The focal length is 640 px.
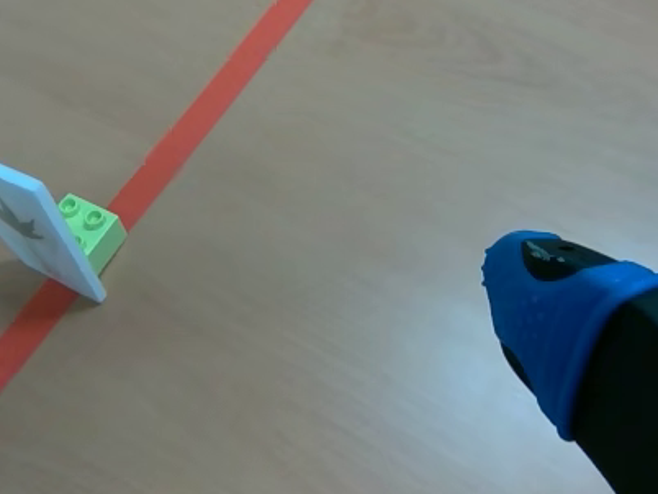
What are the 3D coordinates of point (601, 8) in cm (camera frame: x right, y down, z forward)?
(16.2, -14.3, 38.9)

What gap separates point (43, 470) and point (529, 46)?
1.126 feet

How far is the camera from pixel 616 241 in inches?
12.68

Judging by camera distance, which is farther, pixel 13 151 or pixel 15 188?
pixel 13 151

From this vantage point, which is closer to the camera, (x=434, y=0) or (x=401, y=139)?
(x=401, y=139)

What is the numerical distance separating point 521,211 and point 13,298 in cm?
26.3

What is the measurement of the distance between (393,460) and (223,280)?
0.386 feet

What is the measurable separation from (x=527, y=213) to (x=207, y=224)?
165mm

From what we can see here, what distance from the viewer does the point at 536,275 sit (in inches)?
3.80

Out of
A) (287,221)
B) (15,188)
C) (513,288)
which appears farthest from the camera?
(287,221)

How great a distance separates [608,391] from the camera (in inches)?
3.41

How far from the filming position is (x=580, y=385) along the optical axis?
9.2 centimetres

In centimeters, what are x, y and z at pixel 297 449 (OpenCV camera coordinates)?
(-1.4, 8.9, 28.4)

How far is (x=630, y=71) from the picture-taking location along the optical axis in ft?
1.206

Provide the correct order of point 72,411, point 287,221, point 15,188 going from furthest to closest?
point 287,221, point 72,411, point 15,188

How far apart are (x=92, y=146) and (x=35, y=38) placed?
3.99 inches

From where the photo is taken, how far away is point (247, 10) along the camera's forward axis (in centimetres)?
40.2

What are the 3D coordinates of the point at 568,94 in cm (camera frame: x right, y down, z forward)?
(13.3, -8.5, 36.3)

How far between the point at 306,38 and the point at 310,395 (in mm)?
217

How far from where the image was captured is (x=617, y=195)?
1.094 feet

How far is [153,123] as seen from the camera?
14.34 inches

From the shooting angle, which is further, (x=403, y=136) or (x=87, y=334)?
(x=403, y=136)

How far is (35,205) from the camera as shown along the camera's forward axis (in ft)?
0.804
